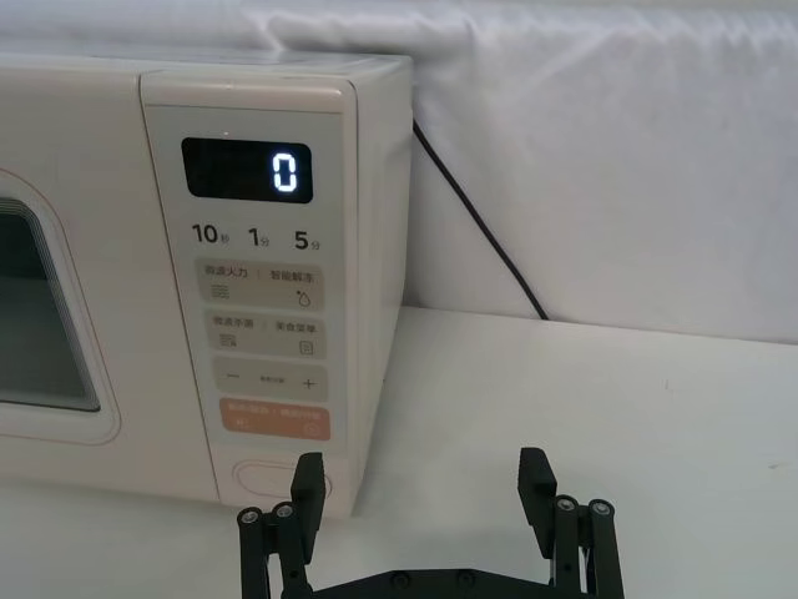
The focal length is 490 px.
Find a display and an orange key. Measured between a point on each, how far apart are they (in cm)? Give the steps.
Display: pixel (246, 169), depth ≈ 19.4 cm
Orange key: pixel (274, 419), depth ≈ 25.6 cm
Difference across the image ≈ 11.4 cm
Depth difference = 25.6 - 19.4 = 6.2 cm
Distance = sqrt(difference across the image^2 + depth difference^2) = sqrt(11.4^2 + 6.2^2) = 13.0 cm
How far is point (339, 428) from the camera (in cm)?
25.5
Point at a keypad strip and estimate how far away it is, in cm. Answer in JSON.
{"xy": [257, 292], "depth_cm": 22.1}
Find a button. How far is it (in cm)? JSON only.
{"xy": [277, 478], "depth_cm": 27.8}
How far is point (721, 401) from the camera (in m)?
0.43
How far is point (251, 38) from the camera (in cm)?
42.7
